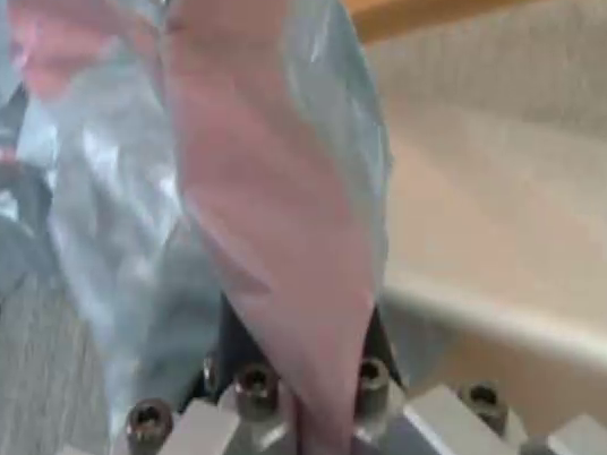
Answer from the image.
How far does the camera sit from point column 501, row 68?
A: 0.537 m
B: 0.281 m
A

distance point column 434, row 37 and point column 395, row 31
A: 0.012 m
B: 0.041 m
C: 0.022 m
B

Could you figure out which of point column 582, row 83 and point column 395, row 31 is farther away?
A: point column 582, row 83
B: point column 395, row 31
B

Could you check if point column 18, row 423 is closer to the camera than 1.6 m?
A: Yes
B: No
A

quick q: point column 434, row 37 under 0.4 m from the cam?
A: No
B: Yes
A

Range to point column 462, row 34?
A: 0.349 m
B: 0.561 m
B

How far away does point column 13, row 449 sit from the point where this was shot?
A: 0.756 m
B: 0.217 m
C: 0.405 m
D: 0.117 m
A

